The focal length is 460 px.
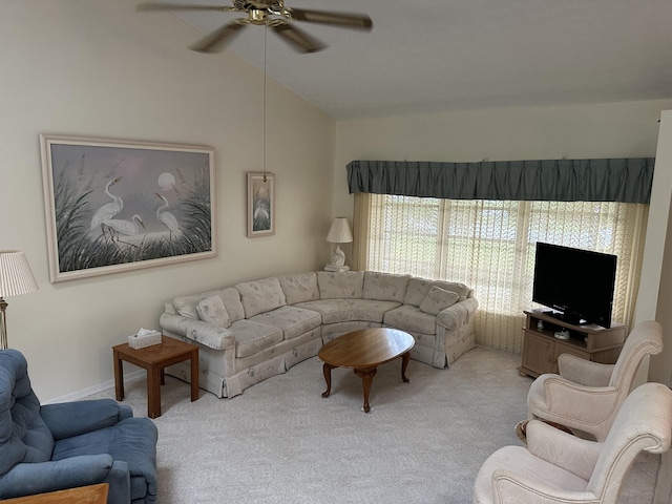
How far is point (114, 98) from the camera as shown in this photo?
3.93m

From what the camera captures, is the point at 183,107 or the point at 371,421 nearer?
the point at 371,421

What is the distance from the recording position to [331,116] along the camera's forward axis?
6.26 meters

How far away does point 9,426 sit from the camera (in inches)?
83.9

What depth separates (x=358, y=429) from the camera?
3.59 m

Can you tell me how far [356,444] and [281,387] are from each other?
1.10 metres

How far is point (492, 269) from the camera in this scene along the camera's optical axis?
208 inches

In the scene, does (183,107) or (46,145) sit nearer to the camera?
(46,145)

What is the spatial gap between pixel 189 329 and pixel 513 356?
346 cm

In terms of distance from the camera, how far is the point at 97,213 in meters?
3.91

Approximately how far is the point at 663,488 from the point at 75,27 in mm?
5254

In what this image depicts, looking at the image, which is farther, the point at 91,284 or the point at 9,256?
the point at 91,284

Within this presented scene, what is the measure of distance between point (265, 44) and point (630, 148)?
11.8ft

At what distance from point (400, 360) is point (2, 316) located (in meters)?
3.54

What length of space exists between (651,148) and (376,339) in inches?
120

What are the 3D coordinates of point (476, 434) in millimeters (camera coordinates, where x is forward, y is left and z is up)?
(3551, -1071, -1392)

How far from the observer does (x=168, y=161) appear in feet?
14.4

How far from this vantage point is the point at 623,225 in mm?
4434

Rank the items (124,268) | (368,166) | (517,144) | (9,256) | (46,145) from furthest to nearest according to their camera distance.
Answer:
(368,166) > (517,144) > (124,268) > (46,145) > (9,256)

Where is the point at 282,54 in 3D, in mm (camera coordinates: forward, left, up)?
(4672, 533, 1990)

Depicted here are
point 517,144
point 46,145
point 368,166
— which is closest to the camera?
point 46,145

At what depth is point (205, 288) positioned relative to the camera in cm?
494

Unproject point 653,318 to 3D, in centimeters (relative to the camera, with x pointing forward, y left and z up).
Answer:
(354, -242, -51)
